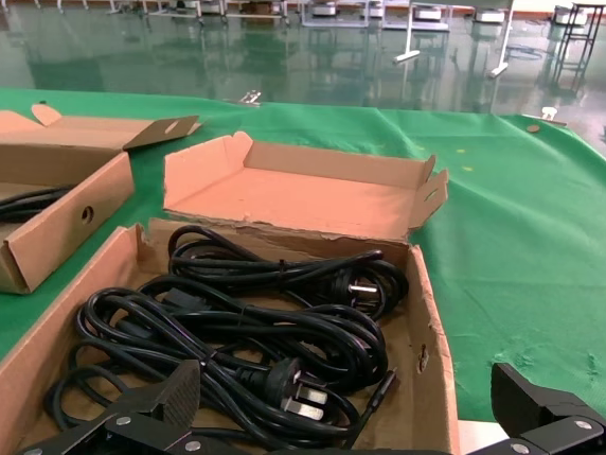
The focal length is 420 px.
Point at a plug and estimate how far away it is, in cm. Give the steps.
Location: (280, 386)
Opposite edges: (244, 369), (327, 396)
Apparent span = sqrt((327 - 244)^2 + (396 - 369)^2) = 87 px
True span ≈ 5.3 cm
Depth = focal length * true span / apparent span = 420 * 5.3 / 87 = 25.6 cm
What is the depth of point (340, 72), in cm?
328.6
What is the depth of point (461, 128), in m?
0.646
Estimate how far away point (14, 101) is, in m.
0.755
